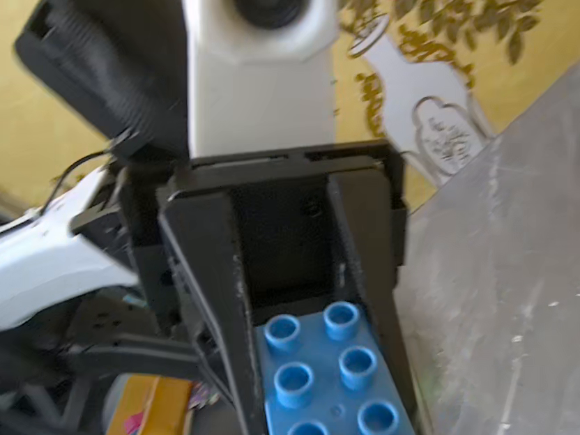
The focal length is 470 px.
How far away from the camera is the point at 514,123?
0.62m

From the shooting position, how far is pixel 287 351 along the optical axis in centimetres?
12.5

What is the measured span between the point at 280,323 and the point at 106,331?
347mm

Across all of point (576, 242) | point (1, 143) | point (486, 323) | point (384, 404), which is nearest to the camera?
point (384, 404)

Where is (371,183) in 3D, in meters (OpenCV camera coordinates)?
(0.028, -0.010, 0.155)

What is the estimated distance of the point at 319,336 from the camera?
129 millimetres

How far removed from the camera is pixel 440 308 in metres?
0.54

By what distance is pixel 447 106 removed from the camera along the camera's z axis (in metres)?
0.67

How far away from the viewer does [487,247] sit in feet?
1.75

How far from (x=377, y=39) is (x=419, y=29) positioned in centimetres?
5.6

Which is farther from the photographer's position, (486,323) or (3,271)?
(486,323)

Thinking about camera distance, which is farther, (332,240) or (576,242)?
(576,242)

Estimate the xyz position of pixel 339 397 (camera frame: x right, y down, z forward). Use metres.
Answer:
(0.013, 0.041, 0.112)

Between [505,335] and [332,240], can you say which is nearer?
[332,240]

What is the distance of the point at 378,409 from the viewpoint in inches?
4.09

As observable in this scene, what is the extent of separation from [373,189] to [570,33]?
618 mm

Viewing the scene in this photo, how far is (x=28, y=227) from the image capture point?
38.3cm

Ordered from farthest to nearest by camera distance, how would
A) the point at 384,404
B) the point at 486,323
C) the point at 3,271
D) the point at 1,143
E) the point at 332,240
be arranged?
the point at 1,143, the point at 486,323, the point at 3,271, the point at 332,240, the point at 384,404

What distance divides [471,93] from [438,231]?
197 millimetres

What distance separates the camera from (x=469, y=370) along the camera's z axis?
45.6 centimetres

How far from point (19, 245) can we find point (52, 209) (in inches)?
1.32

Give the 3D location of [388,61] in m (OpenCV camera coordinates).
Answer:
(0.139, -0.194, 0.645)

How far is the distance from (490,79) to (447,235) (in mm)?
221
